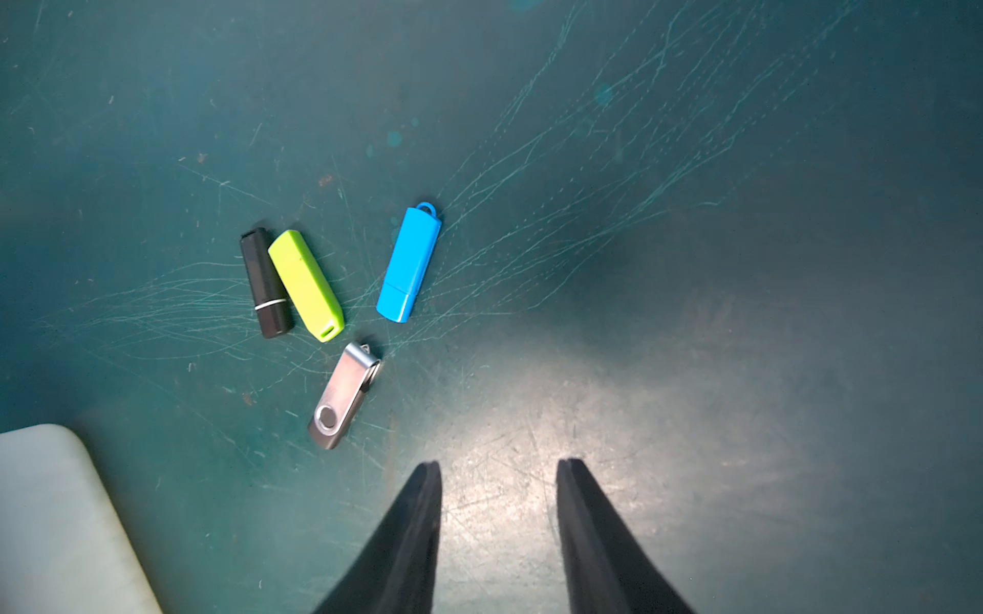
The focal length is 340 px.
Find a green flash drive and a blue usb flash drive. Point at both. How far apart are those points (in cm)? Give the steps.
Green flash drive: at (292, 257), depth: about 18.6 cm
Blue usb flash drive: at (421, 224), depth: about 16.3 cm
Gap across the image: about 7.6 cm
Depth gap = 18.6 - 16.3 = 2.3 cm
Distance = sqrt(gap across the image^2 + depth gap^2) = sqrt(7.6^2 + 2.3^2) = 7.9 cm
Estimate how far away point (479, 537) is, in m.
0.171
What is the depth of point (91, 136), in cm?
24.5
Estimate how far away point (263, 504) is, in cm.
21.3
